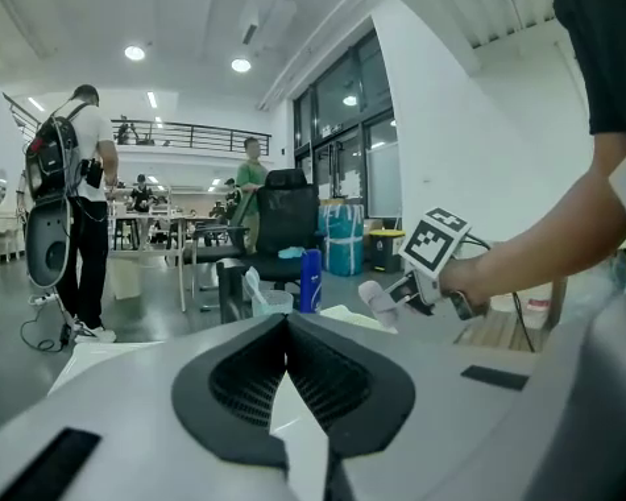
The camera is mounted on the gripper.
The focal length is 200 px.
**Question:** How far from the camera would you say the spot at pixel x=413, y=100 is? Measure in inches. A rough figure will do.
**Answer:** 82 inches

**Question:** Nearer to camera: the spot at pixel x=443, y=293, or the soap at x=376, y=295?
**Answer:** The spot at pixel x=443, y=293

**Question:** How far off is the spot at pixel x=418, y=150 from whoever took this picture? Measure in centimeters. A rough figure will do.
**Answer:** 225 centimeters

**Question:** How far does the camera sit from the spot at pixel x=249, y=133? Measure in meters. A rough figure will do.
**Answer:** 4.97 meters

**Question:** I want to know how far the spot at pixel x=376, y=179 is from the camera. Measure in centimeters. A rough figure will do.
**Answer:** 328 centimeters

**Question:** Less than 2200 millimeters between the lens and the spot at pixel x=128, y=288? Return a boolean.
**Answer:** True

